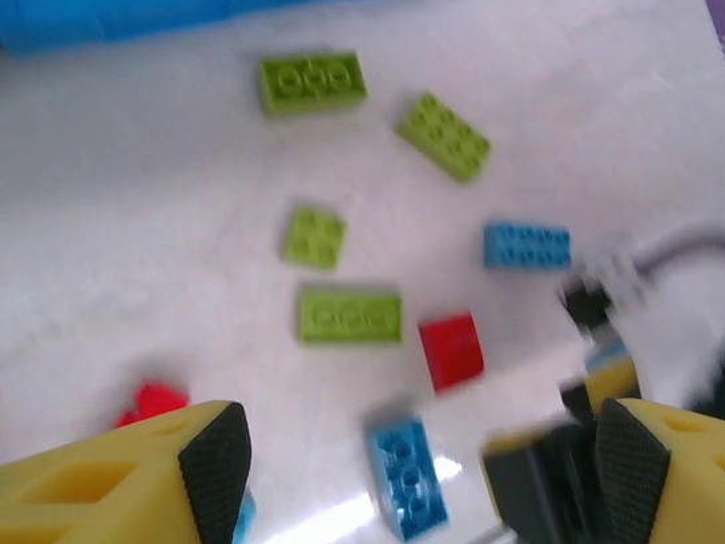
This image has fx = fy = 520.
Which horizontal direction in the frame leads the studded lime-green lego seen at [335, 315] to the light blue brick seen at [515, 245]?
Right.
Quick one: the lime green lego seen at [433, 128] narrower than 80 millimetres?
Yep.
Toward the lime green lego seen at [433, 128], does the light blue brick seen at [515, 245] need to move up or down in the image?
Up.
